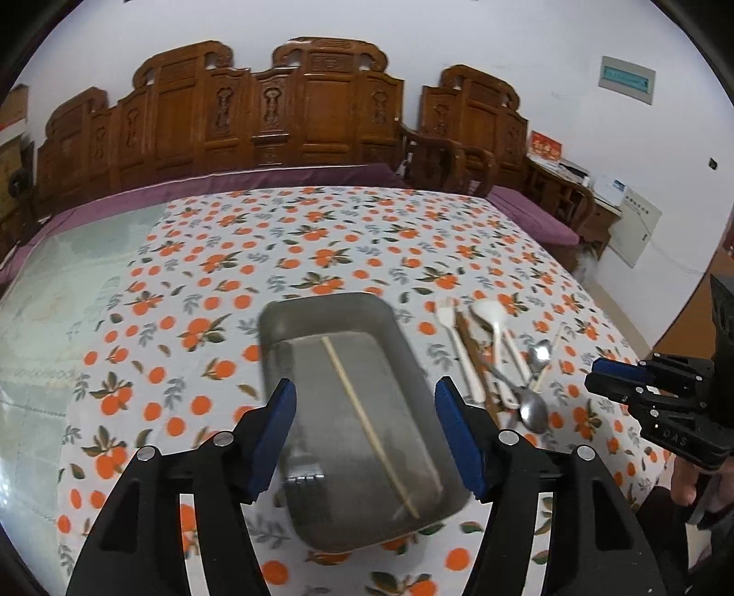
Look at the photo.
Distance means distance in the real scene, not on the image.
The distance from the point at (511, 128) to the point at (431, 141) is 84.2 cm.
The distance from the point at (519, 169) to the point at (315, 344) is 167.3 cm.
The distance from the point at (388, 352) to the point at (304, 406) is 9.9 cm.
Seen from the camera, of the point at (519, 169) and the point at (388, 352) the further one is the point at (519, 169).
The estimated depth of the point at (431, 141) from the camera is 84.0 cm.
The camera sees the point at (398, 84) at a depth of 100.5 cm.
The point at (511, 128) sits 120.9 cm from the camera.
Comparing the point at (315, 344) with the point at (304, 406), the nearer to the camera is the point at (304, 406).
